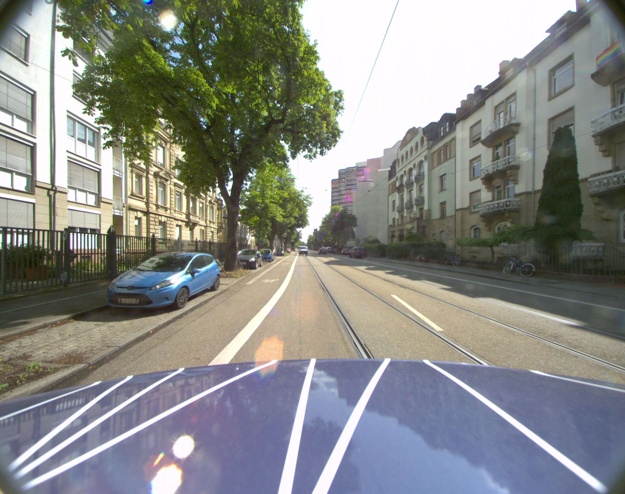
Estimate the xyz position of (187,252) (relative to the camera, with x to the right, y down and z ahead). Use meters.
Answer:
(-9.05, 0.20, 15.71)

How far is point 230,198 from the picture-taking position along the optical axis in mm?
12117

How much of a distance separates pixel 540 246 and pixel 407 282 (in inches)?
296

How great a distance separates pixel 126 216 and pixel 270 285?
15689 mm

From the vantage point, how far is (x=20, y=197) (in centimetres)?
1093

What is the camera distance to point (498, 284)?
1006 cm

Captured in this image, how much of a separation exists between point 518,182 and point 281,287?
21031 mm

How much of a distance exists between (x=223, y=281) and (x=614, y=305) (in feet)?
45.2

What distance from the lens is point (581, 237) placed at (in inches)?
453

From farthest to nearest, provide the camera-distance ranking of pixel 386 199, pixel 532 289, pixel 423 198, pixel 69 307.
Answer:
pixel 386 199
pixel 423 198
pixel 532 289
pixel 69 307

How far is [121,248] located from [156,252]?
2445 millimetres

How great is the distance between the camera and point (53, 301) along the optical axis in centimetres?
637

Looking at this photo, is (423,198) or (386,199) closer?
(423,198)

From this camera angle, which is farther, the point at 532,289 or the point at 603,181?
the point at 603,181

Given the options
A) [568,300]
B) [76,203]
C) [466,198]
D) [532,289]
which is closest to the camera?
[568,300]

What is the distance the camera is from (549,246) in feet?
35.8

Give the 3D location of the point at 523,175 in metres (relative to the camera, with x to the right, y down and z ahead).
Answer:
(16.70, -5.87, 17.48)

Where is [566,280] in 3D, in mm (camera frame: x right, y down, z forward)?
(11284, 1388, 9803)

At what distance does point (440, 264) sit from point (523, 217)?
23.2 feet

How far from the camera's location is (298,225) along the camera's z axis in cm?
5605

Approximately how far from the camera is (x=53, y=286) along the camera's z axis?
8304 mm

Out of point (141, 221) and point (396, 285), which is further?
point (141, 221)

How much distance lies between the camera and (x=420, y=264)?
67.1 ft
